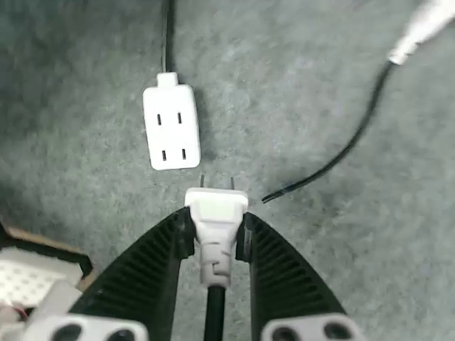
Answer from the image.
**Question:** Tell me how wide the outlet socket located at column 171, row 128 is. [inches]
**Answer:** Best guess: 1.2 inches.

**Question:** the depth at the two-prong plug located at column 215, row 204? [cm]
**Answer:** It's about 12.6 centimeters away.

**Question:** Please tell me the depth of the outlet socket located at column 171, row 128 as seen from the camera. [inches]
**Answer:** Estimated at 7.4 inches.

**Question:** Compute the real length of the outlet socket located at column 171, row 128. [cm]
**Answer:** It measures roughly 5.7 centimeters.

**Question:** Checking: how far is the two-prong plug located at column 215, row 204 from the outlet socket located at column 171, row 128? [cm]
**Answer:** I get 7.8 centimeters.

